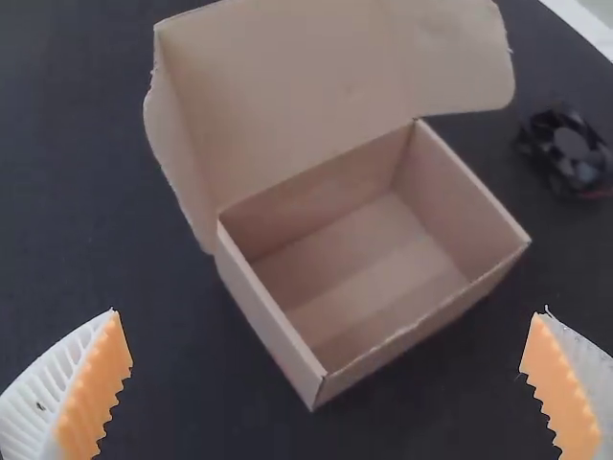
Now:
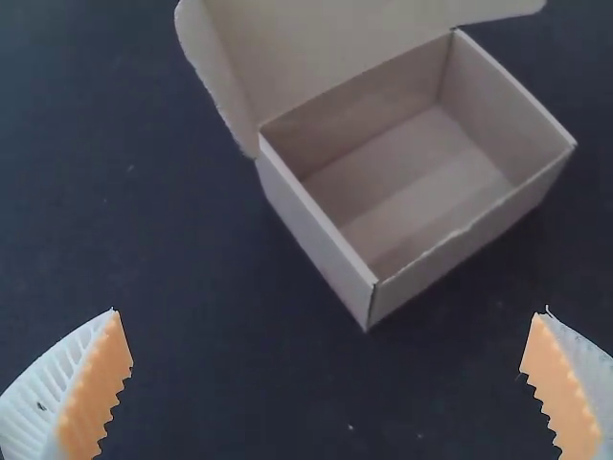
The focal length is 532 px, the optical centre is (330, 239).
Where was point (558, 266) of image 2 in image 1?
[503, 354]
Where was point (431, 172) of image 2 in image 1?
[382, 259]
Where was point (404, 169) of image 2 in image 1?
[356, 255]
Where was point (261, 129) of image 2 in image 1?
[219, 216]
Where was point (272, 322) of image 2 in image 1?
[222, 398]
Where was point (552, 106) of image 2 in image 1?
[507, 194]
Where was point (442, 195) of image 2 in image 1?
[391, 283]
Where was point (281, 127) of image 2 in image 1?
[239, 214]
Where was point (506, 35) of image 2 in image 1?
[467, 119]
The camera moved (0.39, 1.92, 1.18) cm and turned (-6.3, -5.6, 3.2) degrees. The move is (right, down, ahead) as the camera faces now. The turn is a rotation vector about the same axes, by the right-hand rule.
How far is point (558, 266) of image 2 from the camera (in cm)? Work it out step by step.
Match in image 1: (503, 354)
Lens distortion: too large to triangulate
Estimated depth ≈ 37.4 cm
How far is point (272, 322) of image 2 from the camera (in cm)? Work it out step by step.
Match in image 1: (222, 398)
Lens distortion: too large to triangulate
Estimated depth ≈ 35.9 cm
